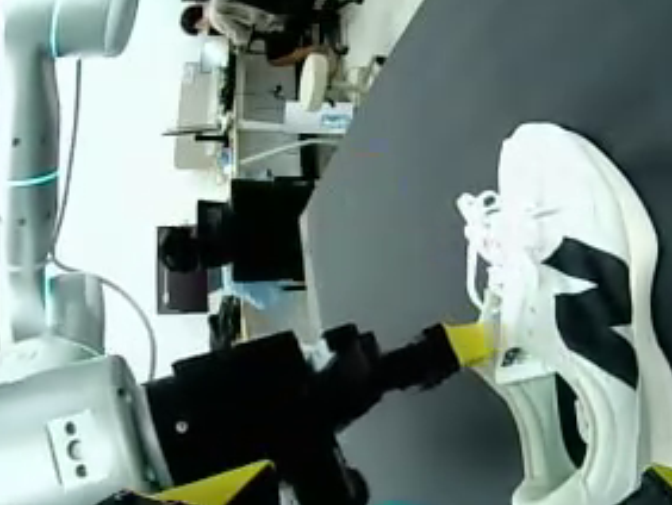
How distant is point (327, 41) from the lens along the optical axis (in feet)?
11.799

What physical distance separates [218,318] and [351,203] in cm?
225.2

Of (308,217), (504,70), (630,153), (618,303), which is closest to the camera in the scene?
(618,303)

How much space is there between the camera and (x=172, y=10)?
3941 millimetres

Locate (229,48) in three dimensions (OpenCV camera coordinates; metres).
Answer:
(-0.843, -1.482, 3.469)

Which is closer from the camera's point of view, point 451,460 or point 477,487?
point 477,487

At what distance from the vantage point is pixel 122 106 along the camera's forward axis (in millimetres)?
3573

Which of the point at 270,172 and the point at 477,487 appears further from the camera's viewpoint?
the point at 270,172

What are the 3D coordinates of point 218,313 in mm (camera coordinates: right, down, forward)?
(-732, 357, 3019)

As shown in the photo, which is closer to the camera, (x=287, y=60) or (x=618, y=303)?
(x=618, y=303)

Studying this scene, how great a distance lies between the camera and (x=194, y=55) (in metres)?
3.876

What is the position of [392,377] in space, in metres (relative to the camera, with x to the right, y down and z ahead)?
(0.027, 0.063, 0.246)

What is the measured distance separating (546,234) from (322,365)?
17.8 centimetres

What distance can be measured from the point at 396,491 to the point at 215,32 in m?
3.846

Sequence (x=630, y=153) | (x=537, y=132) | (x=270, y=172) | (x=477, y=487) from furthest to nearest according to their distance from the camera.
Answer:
(x=270, y=172), (x=477, y=487), (x=537, y=132), (x=630, y=153)

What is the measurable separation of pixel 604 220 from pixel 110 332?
3269mm

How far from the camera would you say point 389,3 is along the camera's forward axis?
2735mm

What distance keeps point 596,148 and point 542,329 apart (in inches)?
6.34

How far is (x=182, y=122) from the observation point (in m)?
3.627

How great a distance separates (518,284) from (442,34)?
406mm

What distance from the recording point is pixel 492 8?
473 mm

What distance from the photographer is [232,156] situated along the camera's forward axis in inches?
122.68

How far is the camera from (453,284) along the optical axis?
0.553 meters
